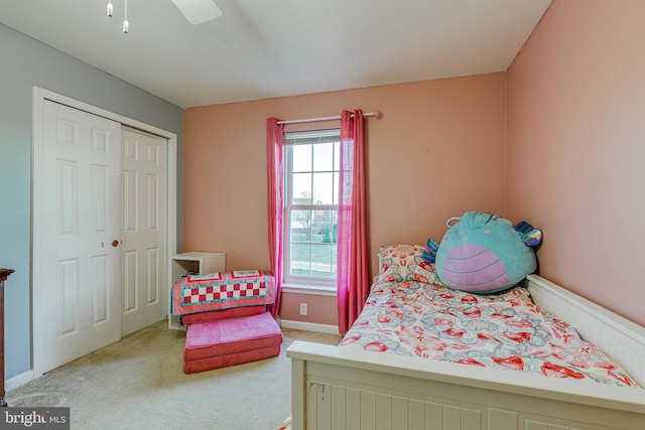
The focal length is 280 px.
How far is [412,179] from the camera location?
258cm

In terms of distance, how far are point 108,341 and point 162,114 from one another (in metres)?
2.24

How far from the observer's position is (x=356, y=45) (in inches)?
79.9

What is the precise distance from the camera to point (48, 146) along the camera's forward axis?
81.2 inches

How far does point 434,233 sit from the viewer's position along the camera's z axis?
2.52 m

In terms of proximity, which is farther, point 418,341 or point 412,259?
point 412,259

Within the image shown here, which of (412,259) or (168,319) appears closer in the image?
(412,259)

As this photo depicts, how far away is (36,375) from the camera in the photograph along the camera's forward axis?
6.49ft

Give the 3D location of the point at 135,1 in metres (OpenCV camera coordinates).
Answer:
(-1.06, -1.21, 1.61)

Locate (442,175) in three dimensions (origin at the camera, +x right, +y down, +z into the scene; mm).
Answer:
(1062, -347, 2506)

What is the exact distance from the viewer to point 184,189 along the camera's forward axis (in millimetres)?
3248

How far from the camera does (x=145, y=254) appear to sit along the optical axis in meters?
2.89

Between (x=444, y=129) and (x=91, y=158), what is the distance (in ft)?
9.86

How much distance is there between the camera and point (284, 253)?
2986 millimetres

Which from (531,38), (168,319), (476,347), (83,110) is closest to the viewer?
(476,347)

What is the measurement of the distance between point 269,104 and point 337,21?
135 cm

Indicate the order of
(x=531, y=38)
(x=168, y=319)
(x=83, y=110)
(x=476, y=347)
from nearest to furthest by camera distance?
(x=476, y=347) → (x=531, y=38) → (x=83, y=110) → (x=168, y=319)

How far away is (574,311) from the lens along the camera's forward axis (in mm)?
1230

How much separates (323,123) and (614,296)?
2374mm

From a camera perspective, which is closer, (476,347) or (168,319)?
(476,347)

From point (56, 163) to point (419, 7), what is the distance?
2713 mm

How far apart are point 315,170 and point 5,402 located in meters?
2.68

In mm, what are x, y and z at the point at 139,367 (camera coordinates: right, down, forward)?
(-1377, 1145, 2139)
